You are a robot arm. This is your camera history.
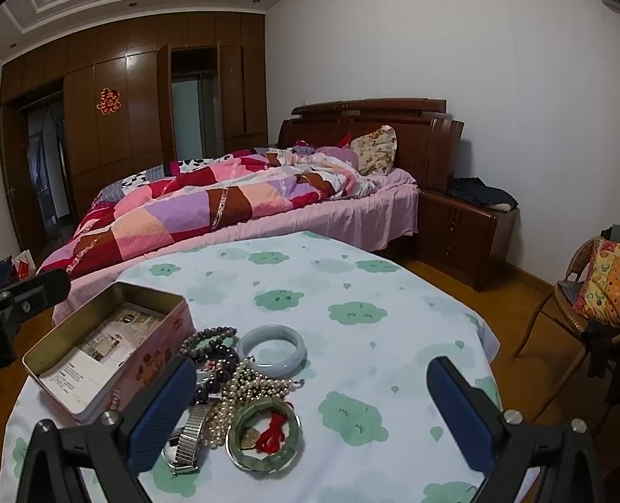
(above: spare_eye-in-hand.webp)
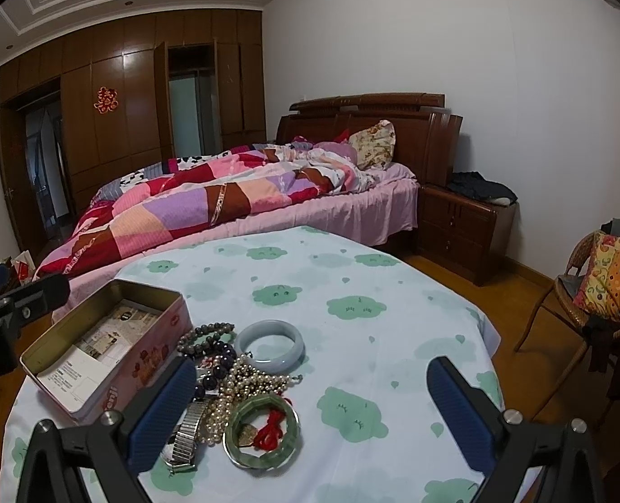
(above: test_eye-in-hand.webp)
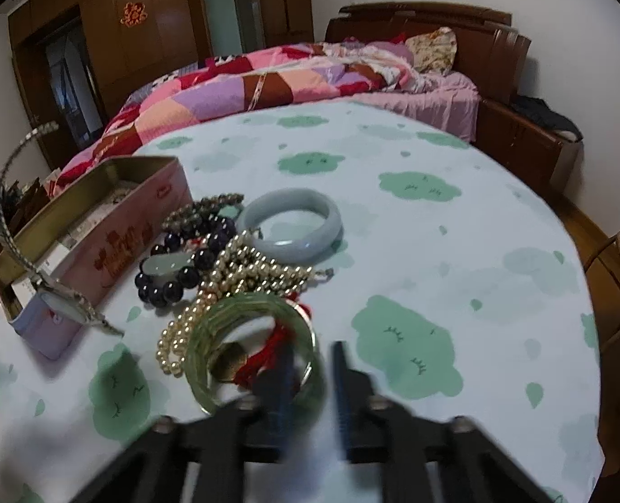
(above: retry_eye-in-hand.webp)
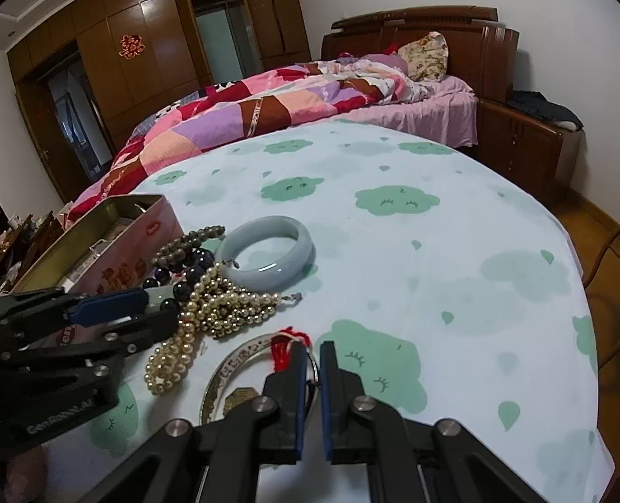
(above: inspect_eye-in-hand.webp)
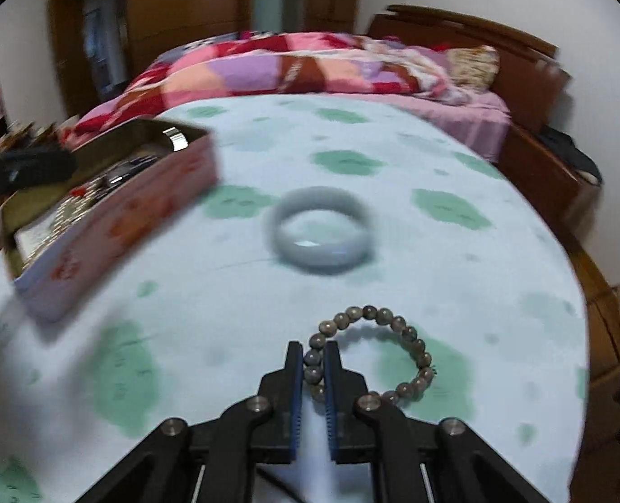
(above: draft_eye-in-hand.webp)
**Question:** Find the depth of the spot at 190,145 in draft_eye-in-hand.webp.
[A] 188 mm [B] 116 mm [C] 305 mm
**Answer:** A

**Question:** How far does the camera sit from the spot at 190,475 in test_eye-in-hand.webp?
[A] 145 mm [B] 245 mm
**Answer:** A

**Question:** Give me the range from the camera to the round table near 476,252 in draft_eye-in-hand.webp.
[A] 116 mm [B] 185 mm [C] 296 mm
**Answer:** B

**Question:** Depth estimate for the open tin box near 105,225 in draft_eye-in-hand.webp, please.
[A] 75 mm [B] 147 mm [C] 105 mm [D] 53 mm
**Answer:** B

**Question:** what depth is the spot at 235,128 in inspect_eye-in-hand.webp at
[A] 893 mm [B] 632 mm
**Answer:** A

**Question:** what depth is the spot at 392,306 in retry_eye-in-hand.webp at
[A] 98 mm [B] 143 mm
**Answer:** B

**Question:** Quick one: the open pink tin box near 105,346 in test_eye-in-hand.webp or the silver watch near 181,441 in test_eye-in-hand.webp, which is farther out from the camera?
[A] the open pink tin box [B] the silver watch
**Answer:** A

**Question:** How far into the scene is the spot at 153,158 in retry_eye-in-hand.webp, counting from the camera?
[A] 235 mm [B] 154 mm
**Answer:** A

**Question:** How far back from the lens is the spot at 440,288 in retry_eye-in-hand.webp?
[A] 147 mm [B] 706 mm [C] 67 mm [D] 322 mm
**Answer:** A

